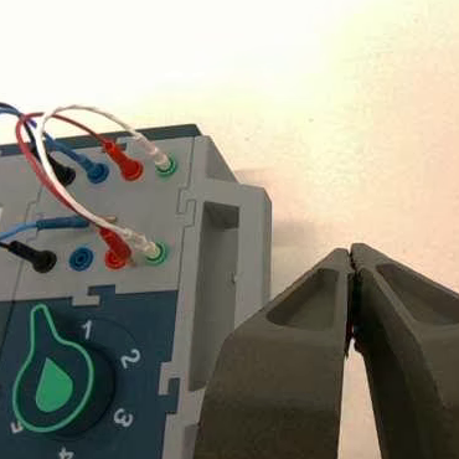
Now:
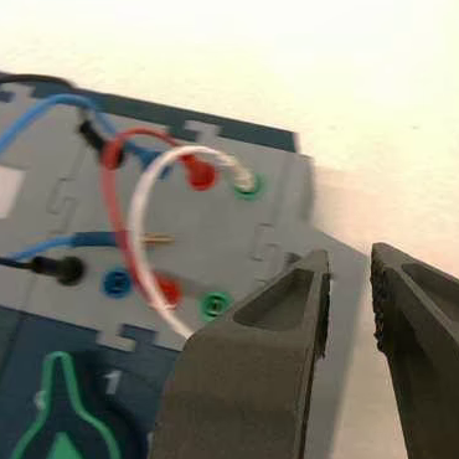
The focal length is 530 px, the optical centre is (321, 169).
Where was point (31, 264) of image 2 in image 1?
[9, 245]
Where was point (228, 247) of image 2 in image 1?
[159, 211]
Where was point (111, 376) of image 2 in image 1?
[86, 325]
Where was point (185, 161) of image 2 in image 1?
[119, 163]
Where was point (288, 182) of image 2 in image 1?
[195, 155]
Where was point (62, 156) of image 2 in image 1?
[28, 188]
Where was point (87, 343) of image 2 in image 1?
[65, 308]
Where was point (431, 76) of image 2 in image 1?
[316, 81]
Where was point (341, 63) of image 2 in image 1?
[246, 92]
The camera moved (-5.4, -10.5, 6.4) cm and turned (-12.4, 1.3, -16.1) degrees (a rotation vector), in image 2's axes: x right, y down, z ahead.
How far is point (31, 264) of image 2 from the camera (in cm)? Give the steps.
Match in image 1: (9, 245)
Lens distortion: small
Corrected for the turn = (9, 245) rotated by (12.4, -1.3, 16.1) degrees = (-4, 38)
Disparity in y = 38 − 264 = -226 px
Pixels from centre = 38 − 169 = -131 px
Depth = (focal length × move down − pixels from centre × move ahead) / disparity = (530 × (-10.5) − (-131) × 6.4) / (-226) = (-5565 − (-838.4)) / (-226) = -4726.6 / (-226) = 20.9 cm
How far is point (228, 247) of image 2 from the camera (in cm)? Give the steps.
Match in image 1: (159, 211)
Lens distortion: small
Corrected for the turn = (159, 211) rotated by (12.4, -1.3, 16.1) degrees = (154, 47)
Disparity in y = 47 − 247 = -200 px
Pixels from centre = 47 − 169 = -122 px
Depth = (focal length × move down − pixels from centre × move ahead) / disparity = (530 × (-10.5) − (-122) × 6.4) / (-200) = (-5565 − (-780.8)) / (-200) = -4784.2 / (-200) = 23.9 cm
